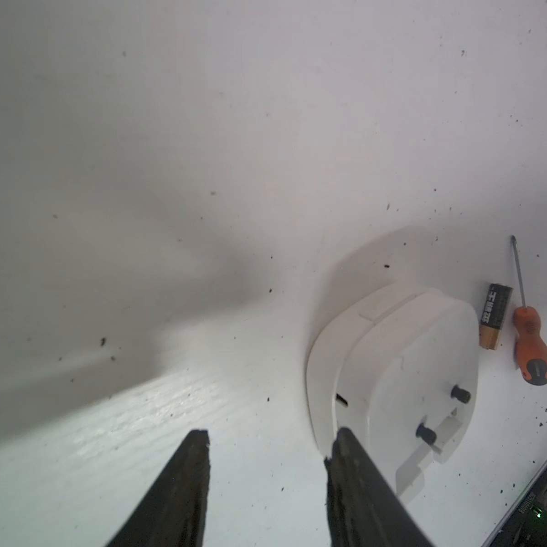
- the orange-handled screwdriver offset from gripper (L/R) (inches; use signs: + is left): -10
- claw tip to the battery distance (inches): 9
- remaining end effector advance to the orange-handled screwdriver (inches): 6
